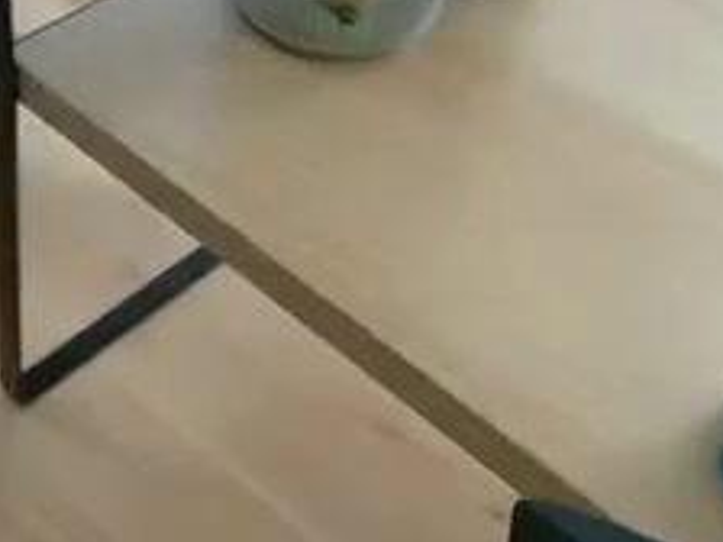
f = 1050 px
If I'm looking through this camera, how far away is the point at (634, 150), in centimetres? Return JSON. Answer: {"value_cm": 27.4}
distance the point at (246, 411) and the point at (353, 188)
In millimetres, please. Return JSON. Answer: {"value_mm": 153}
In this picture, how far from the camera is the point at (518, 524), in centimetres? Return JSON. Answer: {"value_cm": 11.0}
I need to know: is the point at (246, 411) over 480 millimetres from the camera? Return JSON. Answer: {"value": false}
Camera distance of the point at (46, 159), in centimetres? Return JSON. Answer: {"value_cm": 43.8}
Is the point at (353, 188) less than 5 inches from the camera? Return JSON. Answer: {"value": false}
